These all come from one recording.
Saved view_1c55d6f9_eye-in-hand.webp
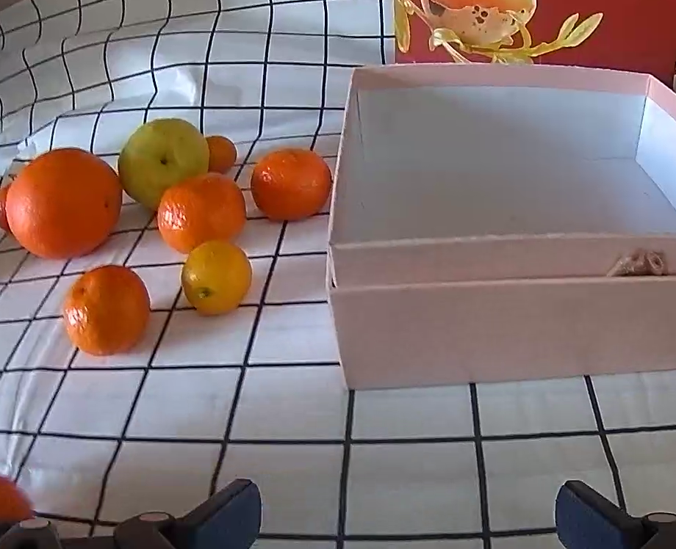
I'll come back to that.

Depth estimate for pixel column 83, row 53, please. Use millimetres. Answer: 426
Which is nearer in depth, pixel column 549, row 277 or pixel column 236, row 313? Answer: pixel column 549, row 277
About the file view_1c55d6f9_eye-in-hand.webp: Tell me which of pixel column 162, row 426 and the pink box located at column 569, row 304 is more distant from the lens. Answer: pixel column 162, row 426
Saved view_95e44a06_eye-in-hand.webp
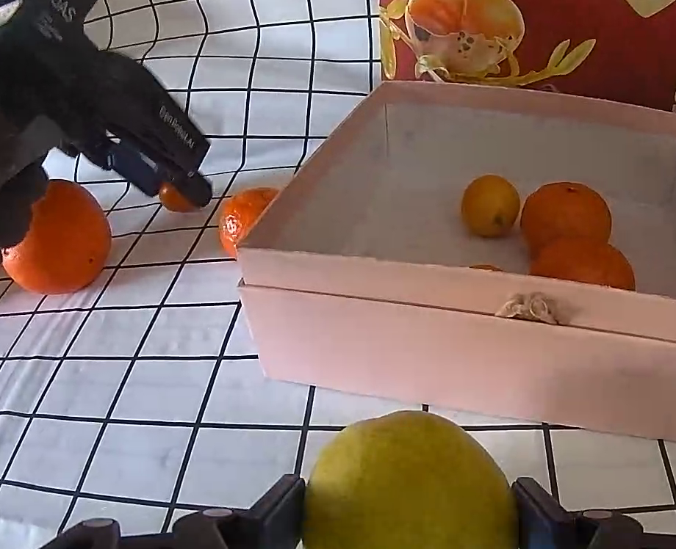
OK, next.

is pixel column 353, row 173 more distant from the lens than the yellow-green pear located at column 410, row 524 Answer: yes
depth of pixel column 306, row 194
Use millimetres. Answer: 246
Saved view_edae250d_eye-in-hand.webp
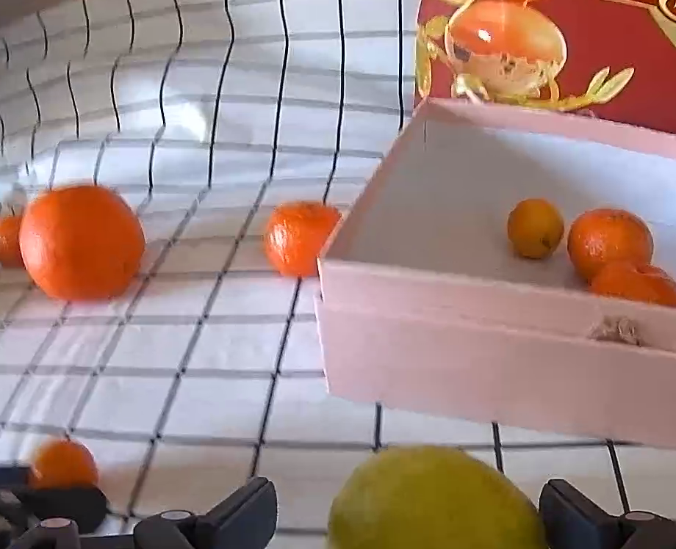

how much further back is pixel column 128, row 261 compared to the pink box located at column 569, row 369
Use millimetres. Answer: 115
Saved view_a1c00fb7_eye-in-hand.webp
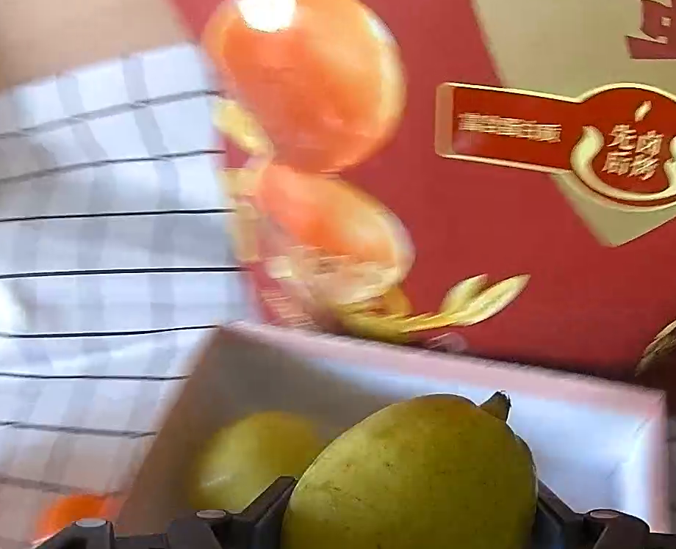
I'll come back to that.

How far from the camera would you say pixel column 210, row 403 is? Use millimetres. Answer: 231
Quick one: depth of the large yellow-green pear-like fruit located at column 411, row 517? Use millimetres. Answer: 92
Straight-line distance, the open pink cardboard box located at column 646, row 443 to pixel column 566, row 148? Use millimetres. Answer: 119
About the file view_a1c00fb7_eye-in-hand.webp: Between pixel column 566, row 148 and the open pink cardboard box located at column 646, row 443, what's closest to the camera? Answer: pixel column 566, row 148
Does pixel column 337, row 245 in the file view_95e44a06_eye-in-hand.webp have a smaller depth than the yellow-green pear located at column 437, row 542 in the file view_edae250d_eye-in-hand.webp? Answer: no
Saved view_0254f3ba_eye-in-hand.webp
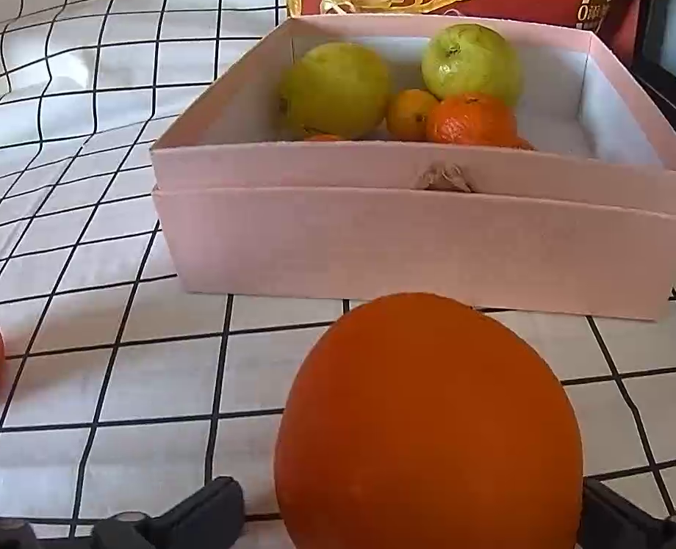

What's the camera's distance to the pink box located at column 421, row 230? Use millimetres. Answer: 189
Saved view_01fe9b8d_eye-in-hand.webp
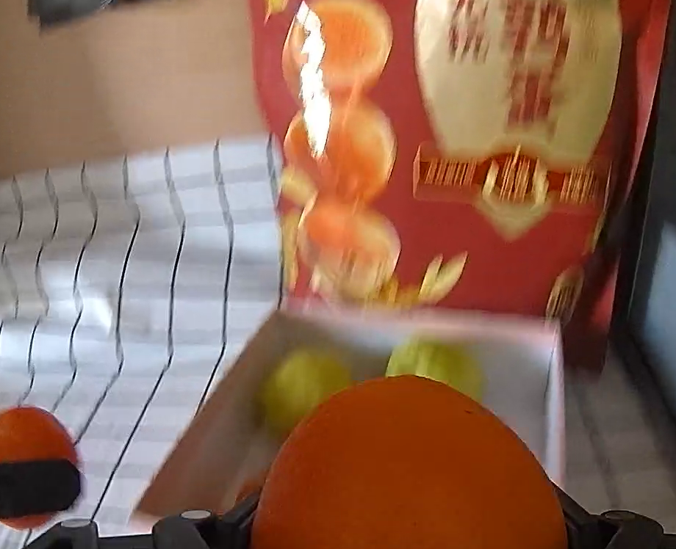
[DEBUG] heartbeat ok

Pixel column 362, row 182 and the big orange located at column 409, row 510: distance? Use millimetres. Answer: 284
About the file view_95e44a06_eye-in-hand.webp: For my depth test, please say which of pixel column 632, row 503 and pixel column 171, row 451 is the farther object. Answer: pixel column 171, row 451
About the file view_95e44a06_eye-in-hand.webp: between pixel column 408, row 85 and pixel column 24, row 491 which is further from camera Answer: pixel column 408, row 85
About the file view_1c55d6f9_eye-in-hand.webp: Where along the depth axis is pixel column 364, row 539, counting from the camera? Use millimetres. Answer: 162
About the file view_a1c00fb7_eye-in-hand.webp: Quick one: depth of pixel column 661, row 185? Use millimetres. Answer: 150
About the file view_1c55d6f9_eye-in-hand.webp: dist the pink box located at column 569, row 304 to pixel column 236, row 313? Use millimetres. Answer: 152
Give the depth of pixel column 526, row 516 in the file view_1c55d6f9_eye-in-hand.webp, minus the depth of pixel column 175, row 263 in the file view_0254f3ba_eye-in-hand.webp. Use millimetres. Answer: -61
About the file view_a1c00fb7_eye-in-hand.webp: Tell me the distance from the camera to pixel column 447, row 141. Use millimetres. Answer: 170
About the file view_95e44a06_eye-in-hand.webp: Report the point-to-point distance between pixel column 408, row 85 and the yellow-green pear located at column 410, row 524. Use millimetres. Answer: 289
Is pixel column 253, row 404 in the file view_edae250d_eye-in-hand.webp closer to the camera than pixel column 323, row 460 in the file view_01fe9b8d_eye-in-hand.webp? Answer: no
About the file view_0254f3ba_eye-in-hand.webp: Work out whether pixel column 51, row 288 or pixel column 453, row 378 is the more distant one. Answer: pixel column 51, row 288
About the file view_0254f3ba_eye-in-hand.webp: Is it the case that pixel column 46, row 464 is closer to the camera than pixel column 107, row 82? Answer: yes
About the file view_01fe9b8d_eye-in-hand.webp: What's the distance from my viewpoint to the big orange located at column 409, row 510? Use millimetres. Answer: 84
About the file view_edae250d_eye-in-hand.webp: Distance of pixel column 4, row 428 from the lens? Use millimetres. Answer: 231
